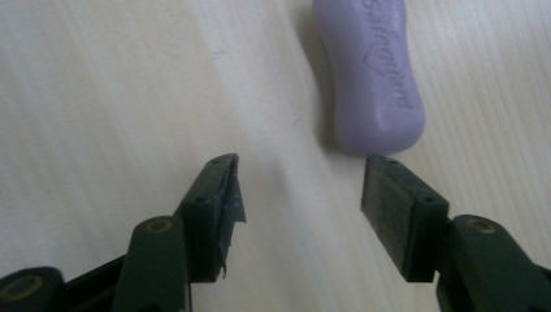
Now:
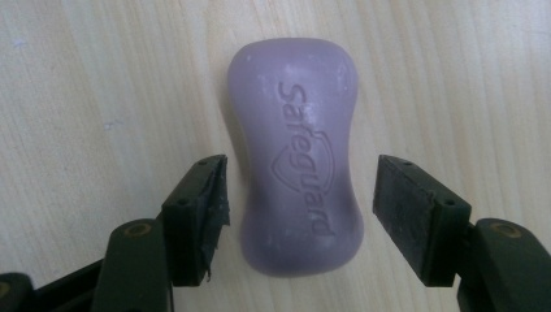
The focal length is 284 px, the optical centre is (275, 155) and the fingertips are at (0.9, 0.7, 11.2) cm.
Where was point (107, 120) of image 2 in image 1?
[213, 50]
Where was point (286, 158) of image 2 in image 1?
[373, 52]
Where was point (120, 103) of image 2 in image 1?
[222, 36]
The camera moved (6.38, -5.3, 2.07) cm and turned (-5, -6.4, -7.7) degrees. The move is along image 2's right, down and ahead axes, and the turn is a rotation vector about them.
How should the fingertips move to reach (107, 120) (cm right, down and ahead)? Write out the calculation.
In image 1: (213, 50)
Lens distortion: small
Corrected for the turn = (213, 50) rotated by (5, 6.4, 7.7) degrees = (260, 17)
Parallax in x = 260 - 107 = 153 px
Pixels from centre = 260 - 275 = -15 px
Depth = (focal length * move right - pixels from centre * move ahead) / parallax = (284 * 6.38 - (-15) * 2.07) / 153 = (1811.92 - (-31.05)) / 153 = 1842.97 / 153 = 12.0 cm
Right of the camera = (x - centre x) * depth / focal length = (107 - 275) * 12.0 / 284 = -7.1 cm
Down from the camera = (y - centre y) * depth / focal length = (120 - 155) * 12.0 / 284 = -1.5 cm
Offset = (right, down, depth) - fingertips = (-7.1, -1.5, 12.0) - (0.9, 0.7, 11.2) = (-8.0, -2.2, 0.8) cm
Between the fingers? no
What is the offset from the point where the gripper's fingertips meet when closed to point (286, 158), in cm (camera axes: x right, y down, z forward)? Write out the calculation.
In image 1: (373, 52)
Lens distortion: small
Corrected for the turn = (373, 52) rotated by (5, 6.4, 7.7) degrees = (430, 35)
Parallax in x = 430 - 286 = 144 px
Pixels from centre = 430 - 275 = 155 px
Depth = (focal length * move right - pixels from centre * move ahead) / parallax = (284 * 6.38 - 155 * 2.07) / 144 = (1811.92 - 320.85) / 144 = 1491.07 / 144 = 10.4 cm
Right of the camera = (x - centre x) * depth / focal length = (286 - 275) * 10.4 / 284 = 0.4 cm
Down from the camera = (y - centre y) * depth / focal length = (158 - 155) * 10.4 / 284 = 0.1 cm
Offset = (right, down, depth) - fingertips = (0.4, 0.1, 10.4) - (0.9, 0.7, 11.2) = (-0.5, -0.6, -0.8) cm
Between the fingers? yes
